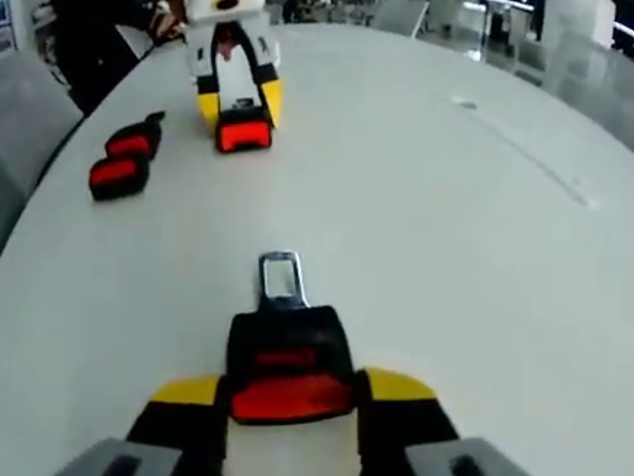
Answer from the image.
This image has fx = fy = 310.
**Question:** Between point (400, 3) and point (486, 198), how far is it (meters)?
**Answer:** 1.670 meters

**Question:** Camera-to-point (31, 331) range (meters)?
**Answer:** 0.125 meters

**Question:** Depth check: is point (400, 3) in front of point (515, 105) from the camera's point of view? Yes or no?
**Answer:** no

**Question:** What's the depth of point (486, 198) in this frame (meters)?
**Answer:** 0.239 meters

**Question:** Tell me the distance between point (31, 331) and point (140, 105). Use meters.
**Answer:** 0.418 meters

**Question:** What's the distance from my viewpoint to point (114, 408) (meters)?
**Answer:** 0.106 meters

